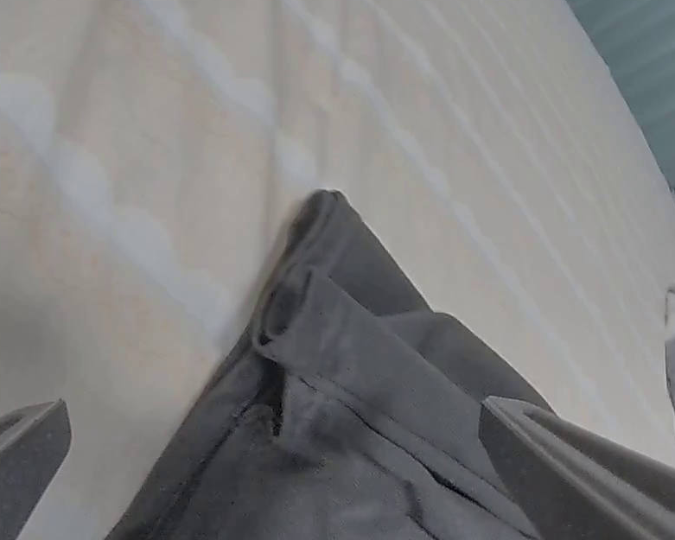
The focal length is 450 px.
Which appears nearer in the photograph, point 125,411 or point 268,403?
point 125,411

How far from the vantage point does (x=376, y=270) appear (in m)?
0.20

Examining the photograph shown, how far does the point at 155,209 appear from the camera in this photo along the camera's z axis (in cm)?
13.6

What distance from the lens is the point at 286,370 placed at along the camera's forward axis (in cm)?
14.7

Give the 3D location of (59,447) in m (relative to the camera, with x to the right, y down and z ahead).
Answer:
(-0.061, 0.042, 0.087)

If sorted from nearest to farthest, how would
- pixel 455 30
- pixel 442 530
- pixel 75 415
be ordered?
pixel 75 415
pixel 442 530
pixel 455 30

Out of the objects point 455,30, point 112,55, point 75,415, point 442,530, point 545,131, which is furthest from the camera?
point 545,131

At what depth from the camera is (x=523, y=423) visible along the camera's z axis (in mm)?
91

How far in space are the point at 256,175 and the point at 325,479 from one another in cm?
11.3

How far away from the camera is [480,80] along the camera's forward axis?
1.162ft

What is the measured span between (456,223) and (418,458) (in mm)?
141

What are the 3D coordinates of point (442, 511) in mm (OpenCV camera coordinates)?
(46, 103, 182)

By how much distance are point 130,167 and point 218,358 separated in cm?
6.9

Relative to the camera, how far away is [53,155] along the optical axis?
114 millimetres

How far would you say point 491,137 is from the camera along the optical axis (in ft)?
1.10

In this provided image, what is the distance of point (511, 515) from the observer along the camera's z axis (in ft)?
0.65

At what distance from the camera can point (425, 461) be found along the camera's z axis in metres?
0.18

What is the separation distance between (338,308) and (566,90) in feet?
1.95

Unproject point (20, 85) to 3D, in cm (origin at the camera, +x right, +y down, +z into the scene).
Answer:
(-9.7, -5.4, 10.8)

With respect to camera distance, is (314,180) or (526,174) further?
(526,174)

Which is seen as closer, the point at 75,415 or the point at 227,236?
the point at 75,415

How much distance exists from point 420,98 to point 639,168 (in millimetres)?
852

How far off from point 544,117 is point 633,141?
701 millimetres
